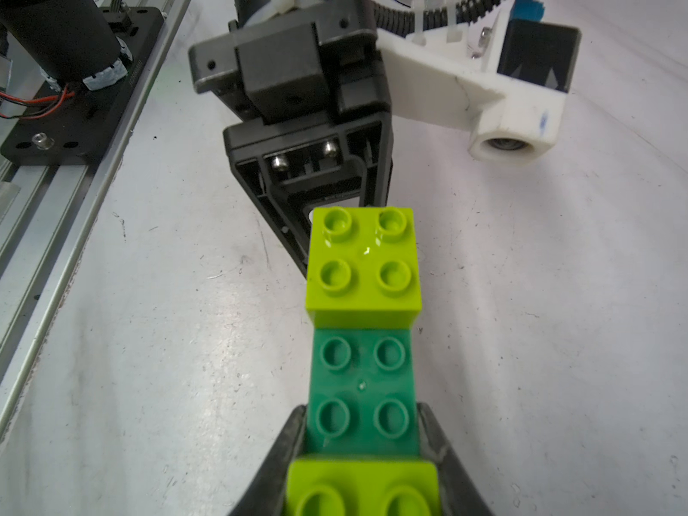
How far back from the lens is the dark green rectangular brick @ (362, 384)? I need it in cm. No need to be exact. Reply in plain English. The depth is 8 cm.
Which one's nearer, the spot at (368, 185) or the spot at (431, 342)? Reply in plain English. Should be the spot at (368, 185).
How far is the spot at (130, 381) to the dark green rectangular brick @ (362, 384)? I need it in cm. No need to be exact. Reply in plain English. Approximately 15 cm.
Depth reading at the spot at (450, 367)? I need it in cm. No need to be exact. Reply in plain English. It's 16 cm away.
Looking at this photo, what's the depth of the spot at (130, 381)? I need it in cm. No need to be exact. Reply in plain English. I'd estimate 16 cm.
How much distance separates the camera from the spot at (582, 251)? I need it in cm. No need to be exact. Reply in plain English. About 19 cm from the camera.
